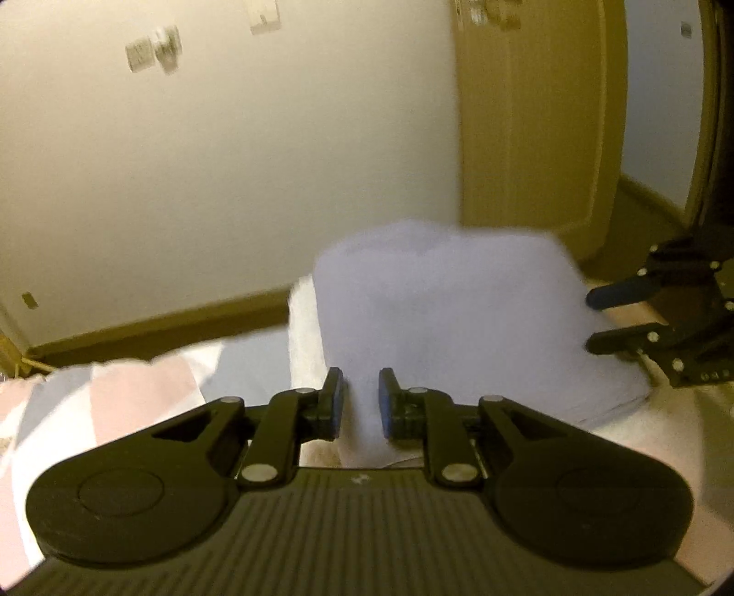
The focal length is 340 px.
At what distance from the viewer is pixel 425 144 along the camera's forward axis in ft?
3.523

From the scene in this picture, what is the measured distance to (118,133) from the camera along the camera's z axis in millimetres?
817

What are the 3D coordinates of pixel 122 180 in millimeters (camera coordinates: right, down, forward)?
(-809, -384, 913)

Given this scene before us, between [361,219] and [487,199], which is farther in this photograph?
[361,219]

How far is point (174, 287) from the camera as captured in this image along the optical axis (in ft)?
3.947

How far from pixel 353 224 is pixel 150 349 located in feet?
3.182

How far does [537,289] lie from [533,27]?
0.942 meters

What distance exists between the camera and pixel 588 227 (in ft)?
3.828

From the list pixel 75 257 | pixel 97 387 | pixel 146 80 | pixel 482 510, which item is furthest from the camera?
pixel 75 257

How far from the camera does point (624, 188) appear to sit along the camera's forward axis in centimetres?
176.5

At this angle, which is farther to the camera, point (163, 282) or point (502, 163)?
point (163, 282)

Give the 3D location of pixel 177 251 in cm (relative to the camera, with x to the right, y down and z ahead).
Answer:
(-66.8, -15.3, 112.2)

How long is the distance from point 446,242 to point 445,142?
39.69 inches

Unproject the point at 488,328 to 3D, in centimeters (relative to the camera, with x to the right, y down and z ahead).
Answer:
(7.4, 2.1, 18.7)

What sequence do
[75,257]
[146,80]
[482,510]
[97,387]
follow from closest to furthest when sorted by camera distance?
[482,510]
[97,387]
[146,80]
[75,257]

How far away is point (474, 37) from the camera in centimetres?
65.4

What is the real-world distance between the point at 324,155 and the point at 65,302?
51.23 inches

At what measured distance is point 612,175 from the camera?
1.041m

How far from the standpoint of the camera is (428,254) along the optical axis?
0.739 ft

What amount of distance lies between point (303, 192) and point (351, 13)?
623 mm

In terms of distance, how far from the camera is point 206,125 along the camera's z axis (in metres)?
0.896

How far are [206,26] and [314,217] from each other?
75.8cm

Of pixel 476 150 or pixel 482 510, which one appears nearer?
pixel 482 510
